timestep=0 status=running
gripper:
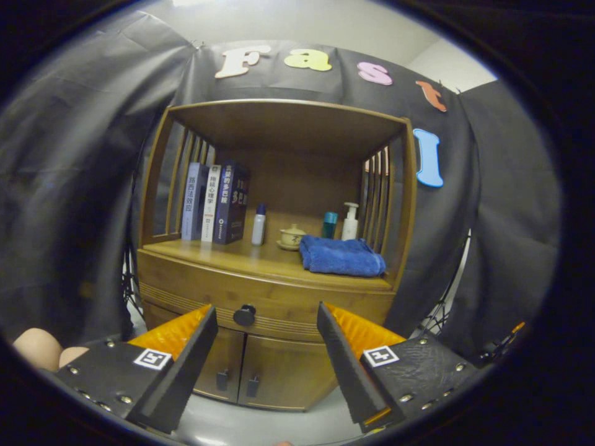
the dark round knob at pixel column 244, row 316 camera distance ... 29.5 cm
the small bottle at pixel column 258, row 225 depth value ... 59.1 cm
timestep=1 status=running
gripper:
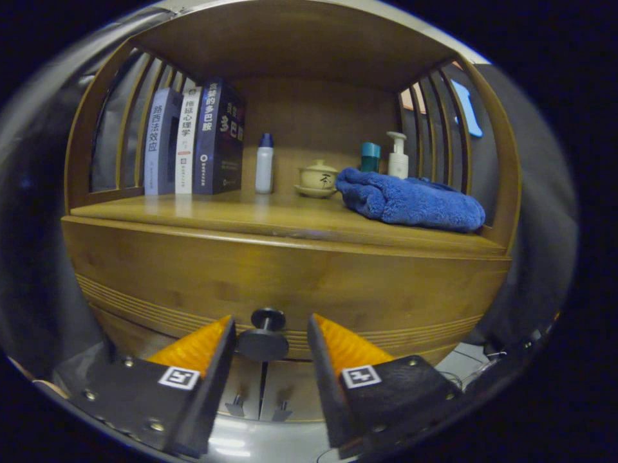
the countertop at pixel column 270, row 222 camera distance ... 15.3 cm
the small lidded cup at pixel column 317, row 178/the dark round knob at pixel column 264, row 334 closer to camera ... the dark round knob
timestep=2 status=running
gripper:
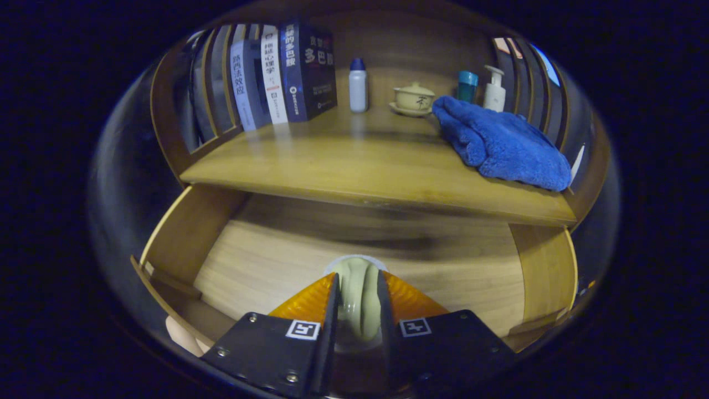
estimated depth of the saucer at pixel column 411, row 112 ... 27.0 cm
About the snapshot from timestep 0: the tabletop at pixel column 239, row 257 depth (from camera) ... 41.9 cm
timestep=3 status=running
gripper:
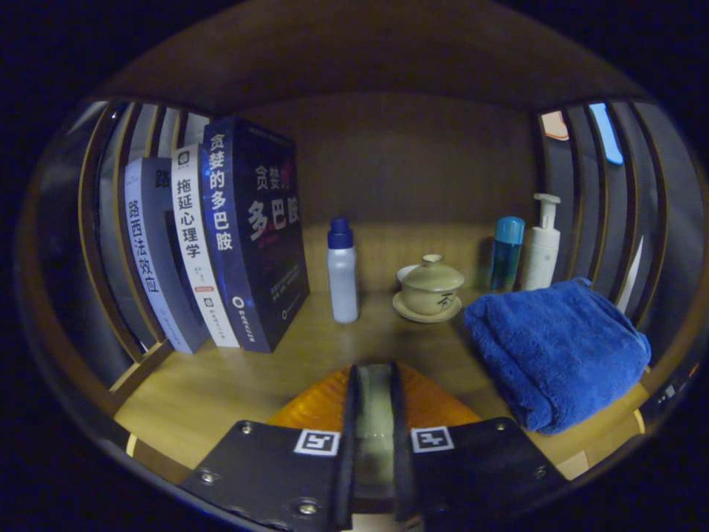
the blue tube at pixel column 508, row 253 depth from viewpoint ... 25.7 cm
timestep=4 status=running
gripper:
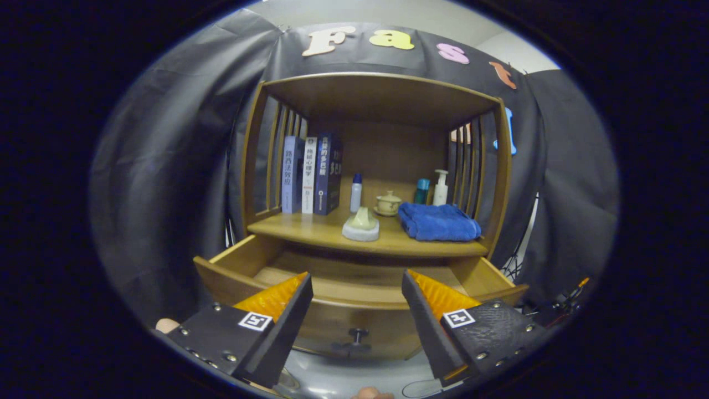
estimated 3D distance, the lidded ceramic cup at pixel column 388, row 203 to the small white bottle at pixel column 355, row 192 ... 10.5 cm
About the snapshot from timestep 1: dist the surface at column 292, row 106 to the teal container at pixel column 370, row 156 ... 23.8 cm
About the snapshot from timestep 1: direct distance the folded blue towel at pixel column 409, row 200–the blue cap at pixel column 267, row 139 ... 30.1 cm
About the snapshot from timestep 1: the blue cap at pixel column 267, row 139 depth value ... 36.6 cm
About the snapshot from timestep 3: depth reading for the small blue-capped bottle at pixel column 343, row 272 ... 26.2 cm
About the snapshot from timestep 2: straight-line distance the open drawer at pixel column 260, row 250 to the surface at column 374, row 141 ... 22.0 cm
